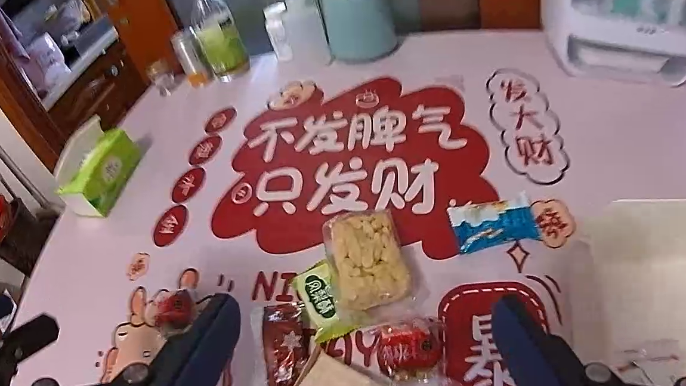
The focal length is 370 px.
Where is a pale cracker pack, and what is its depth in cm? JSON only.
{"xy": [370, 257], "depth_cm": 29.5}
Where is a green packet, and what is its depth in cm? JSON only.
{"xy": [319, 299], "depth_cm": 29.5}
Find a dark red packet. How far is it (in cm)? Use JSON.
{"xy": [280, 348], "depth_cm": 27.6}
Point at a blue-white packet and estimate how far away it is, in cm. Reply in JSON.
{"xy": [493, 228], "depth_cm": 30.7}
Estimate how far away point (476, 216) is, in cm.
31.7
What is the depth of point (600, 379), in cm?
6.5
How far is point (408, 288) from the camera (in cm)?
28.6
